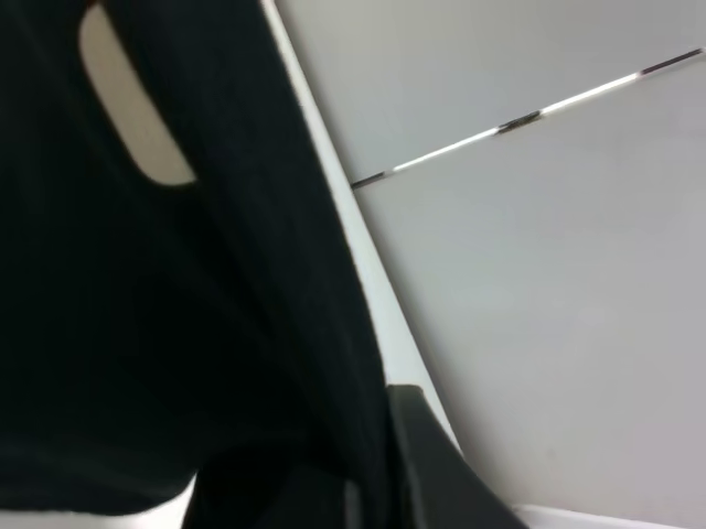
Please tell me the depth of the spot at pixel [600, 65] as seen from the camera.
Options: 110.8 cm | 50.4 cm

50.4 cm

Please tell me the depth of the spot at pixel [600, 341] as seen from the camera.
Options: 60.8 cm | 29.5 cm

60.8 cm

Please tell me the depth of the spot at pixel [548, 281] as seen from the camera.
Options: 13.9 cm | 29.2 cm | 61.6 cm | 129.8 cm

61.6 cm

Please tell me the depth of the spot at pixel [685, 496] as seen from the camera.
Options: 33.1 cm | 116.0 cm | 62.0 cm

62.0 cm

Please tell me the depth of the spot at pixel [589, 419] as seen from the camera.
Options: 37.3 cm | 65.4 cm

65.4 cm

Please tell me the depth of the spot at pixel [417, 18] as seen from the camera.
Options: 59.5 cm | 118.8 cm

59.5 cm

